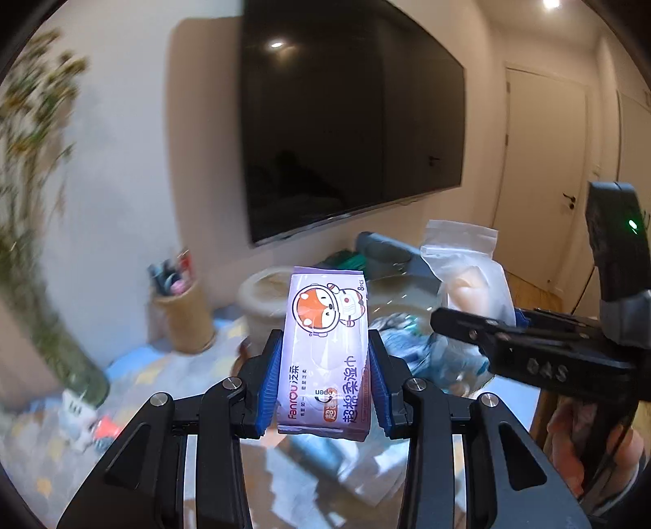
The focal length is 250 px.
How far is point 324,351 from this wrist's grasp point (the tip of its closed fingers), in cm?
3.4

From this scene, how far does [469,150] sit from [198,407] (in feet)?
5.000

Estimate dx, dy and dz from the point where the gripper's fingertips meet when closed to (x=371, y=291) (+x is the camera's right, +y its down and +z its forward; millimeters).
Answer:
(88, 1, 312)

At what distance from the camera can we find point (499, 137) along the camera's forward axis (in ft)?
5.060

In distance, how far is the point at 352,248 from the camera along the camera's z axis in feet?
2.323

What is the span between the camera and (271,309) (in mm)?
176

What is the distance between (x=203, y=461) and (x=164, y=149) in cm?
39.7

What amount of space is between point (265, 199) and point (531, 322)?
0.347 m

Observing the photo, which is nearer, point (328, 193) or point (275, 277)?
point (275, 277)

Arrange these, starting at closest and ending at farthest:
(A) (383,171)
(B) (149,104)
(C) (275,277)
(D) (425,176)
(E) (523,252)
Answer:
1. (C) (275,277)
2. (B) (149,104)
3. (A) (383,171)
4. (D) (425,176)
5. (E) (523,252)

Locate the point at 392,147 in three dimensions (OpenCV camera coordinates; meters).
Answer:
(0.158, -0.282, 0.502)

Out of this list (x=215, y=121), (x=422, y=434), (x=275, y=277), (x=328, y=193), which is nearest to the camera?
(x=422, y=434)

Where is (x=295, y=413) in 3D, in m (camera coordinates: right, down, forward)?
(-0.011, 0.054, 0.084)

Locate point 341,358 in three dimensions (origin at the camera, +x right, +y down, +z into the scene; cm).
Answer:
(0.7, 3.5, 9.6)

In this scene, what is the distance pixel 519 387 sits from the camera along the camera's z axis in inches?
11.27

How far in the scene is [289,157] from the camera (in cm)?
34.6

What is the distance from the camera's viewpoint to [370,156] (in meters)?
0.462

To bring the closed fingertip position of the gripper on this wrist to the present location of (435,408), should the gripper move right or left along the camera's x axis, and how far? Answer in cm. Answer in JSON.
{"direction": "right", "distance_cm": 3.3}

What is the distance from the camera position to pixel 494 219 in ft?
6.573

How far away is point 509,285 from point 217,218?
2431 mm

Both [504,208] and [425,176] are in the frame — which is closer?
[425,176]

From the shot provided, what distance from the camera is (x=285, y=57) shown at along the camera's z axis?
26.2cm

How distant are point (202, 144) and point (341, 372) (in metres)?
0.391

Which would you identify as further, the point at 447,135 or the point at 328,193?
the point at 447,135

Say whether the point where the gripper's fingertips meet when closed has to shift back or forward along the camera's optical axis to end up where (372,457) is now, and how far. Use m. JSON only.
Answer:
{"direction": "forward", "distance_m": 0.101}

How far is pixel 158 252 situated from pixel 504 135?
2.552 m

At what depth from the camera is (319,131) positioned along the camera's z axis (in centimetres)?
36.0
